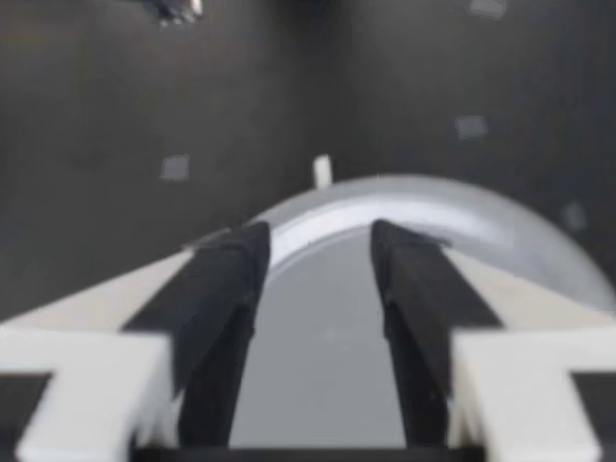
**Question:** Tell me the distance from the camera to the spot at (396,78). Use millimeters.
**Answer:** 524

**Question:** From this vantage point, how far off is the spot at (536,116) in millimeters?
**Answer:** 481

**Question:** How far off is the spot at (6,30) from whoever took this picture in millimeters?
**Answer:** 636

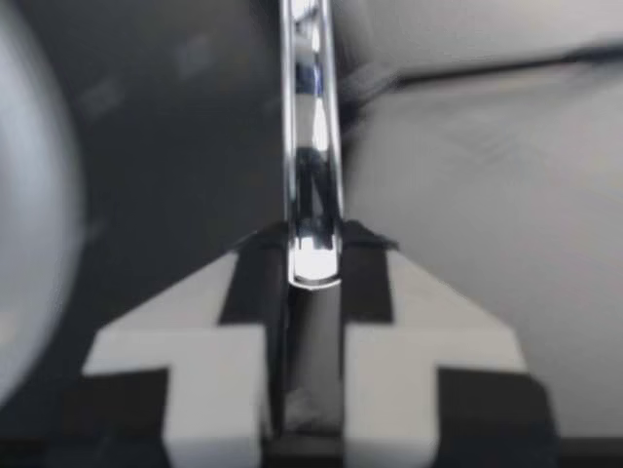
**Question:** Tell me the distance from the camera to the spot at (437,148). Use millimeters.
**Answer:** 817

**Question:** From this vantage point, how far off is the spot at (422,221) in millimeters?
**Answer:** 724

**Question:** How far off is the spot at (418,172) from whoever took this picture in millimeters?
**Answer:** 795

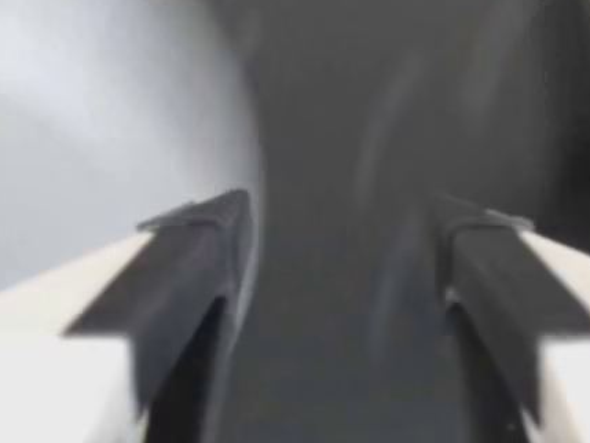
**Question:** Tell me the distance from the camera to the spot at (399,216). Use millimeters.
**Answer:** 467

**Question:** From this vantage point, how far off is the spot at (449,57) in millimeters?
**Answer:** 472

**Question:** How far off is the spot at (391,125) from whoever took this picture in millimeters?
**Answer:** 475

